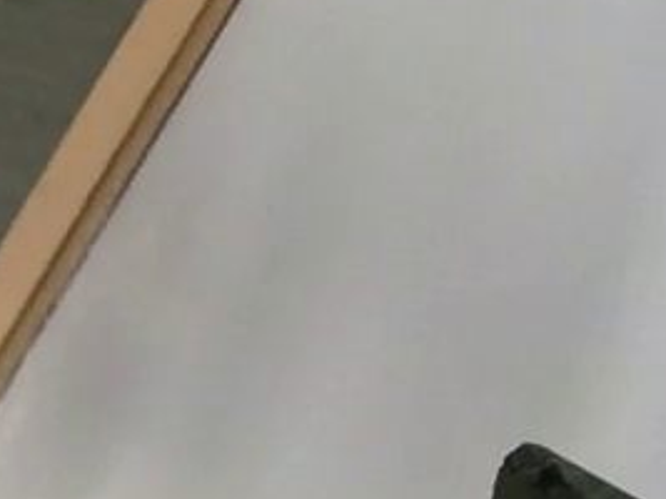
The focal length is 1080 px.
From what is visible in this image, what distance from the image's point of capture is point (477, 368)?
0.32m

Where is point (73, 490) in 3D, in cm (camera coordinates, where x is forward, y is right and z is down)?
(31.0, -7.7, 7.2)

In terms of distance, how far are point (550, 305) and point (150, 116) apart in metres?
0.13

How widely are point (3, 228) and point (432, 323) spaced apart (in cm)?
13.0

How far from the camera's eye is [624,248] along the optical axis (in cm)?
32.5

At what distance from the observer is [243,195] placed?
1.048ft

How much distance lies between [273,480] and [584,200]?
0.399 feet

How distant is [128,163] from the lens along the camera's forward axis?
0.31 meters

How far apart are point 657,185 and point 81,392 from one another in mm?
178

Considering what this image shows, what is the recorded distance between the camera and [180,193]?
31.8 centimetres

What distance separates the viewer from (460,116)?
0.32 metres

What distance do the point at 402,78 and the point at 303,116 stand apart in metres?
0.03

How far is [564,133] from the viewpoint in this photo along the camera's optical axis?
32.6 centimetres

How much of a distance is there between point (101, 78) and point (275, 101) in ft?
0.17

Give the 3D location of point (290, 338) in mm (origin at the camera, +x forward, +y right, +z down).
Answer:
(318, -13, 26)

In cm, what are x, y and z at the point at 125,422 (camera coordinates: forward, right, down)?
(31.3, -6.2, 5.1)

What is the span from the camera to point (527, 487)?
0.14 metres

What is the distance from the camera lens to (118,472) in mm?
312
